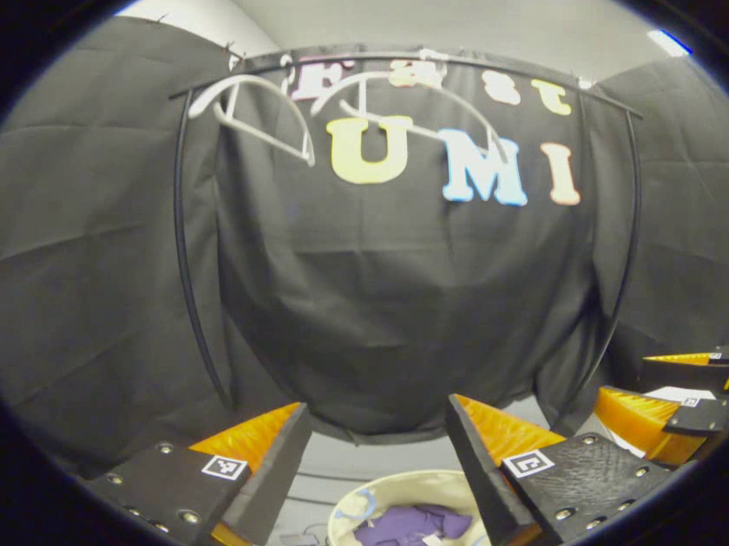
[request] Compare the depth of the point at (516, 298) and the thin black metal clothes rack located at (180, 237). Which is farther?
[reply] the point at (516, 298)
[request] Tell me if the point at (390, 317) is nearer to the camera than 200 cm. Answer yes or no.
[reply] yes
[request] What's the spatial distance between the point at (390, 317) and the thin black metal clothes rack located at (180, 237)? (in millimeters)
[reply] 685 mm
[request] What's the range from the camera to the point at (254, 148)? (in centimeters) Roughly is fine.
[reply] 90 cm
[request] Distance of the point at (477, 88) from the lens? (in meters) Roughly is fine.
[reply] 0.79 m
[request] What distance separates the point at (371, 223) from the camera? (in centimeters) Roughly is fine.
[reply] 88 cm
